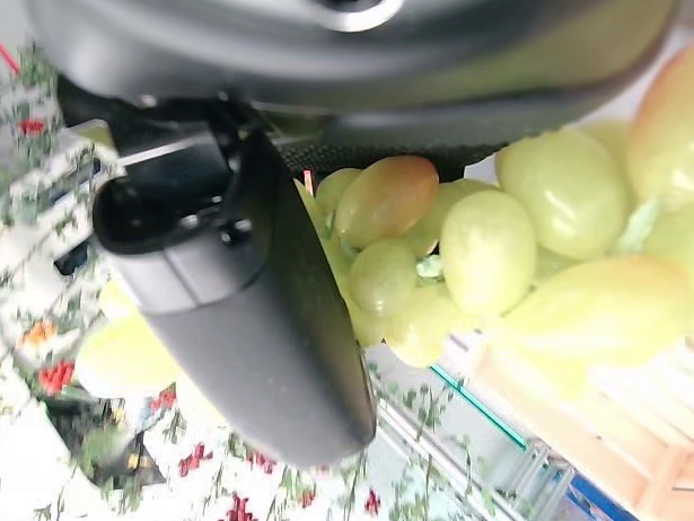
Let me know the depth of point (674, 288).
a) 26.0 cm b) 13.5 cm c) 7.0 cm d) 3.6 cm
c) 7.0 cm
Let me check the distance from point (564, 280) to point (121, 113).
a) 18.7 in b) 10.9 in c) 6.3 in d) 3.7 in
d) 3.7 in
